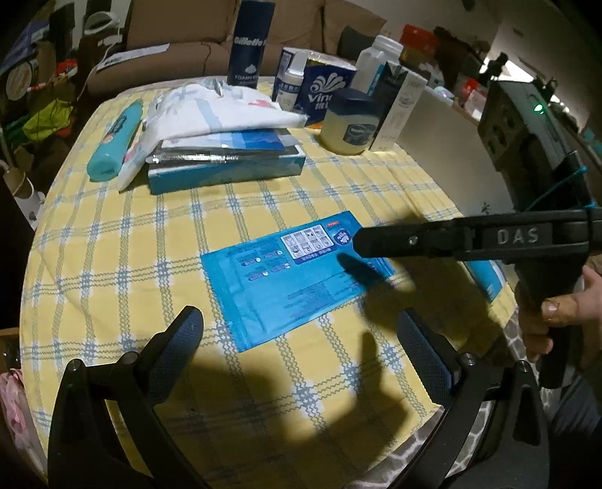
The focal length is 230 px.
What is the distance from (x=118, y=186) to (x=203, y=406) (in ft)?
0.593

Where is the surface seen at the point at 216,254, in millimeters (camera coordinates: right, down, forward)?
(-53, 7, 143)

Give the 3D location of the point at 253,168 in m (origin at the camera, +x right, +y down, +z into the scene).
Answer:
(-0.037, -0.061, 0.183)

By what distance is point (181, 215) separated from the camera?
0.154m

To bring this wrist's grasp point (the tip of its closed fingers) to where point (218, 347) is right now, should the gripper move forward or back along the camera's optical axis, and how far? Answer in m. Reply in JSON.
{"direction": "back", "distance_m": 0.021}

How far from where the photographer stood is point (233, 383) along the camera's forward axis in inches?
3.95

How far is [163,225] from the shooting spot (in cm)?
14.5

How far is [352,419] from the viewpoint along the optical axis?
9.9cm

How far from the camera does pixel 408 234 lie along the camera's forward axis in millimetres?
116

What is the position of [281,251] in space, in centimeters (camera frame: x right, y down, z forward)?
(-1.2, 0.6, 15.6)

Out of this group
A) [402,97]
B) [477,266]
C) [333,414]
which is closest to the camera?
[333,414]

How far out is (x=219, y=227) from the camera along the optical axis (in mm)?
156

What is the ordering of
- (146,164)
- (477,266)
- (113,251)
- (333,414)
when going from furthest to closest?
(477,266) > (146,164) > (113,251) > (333,414)

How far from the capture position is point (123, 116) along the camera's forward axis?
0.595ft

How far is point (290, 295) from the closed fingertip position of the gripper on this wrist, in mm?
10

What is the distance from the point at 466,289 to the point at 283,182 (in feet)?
0.657

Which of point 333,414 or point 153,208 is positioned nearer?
point 333,414

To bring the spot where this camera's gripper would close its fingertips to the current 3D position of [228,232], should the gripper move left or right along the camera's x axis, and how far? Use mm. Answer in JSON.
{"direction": "left", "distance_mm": 49}

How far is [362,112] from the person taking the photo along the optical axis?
218 millimetres

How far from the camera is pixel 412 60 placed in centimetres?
135.6

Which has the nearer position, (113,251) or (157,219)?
(113,251)

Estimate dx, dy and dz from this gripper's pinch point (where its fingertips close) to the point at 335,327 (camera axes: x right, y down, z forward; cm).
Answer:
(2.2, 1.6, 0.2)

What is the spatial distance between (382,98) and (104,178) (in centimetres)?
32.5

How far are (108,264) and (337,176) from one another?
21.3 centimetres

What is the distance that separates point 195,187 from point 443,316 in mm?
225

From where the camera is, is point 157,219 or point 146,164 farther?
point 146,164

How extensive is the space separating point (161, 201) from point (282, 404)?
0.535 feet
